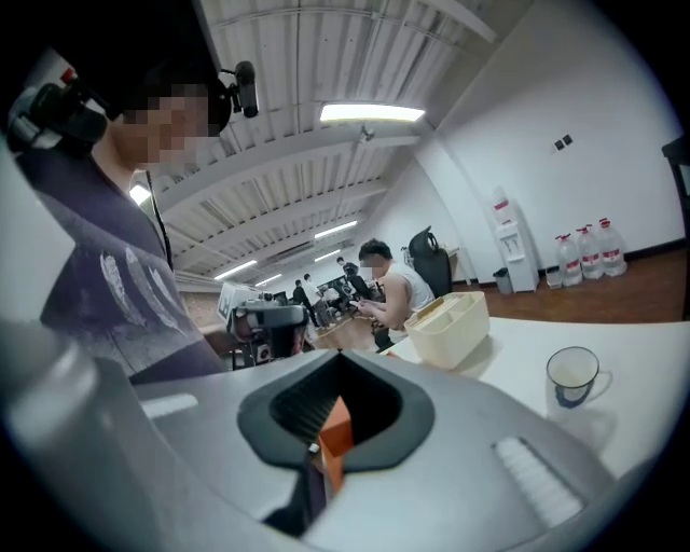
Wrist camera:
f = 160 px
sensor-to-surface at (459, 289) distance: 2719 mm
the surface at (242, 300) distance to camera: 239 mm
range to the surface at (450, 287): 976 mm
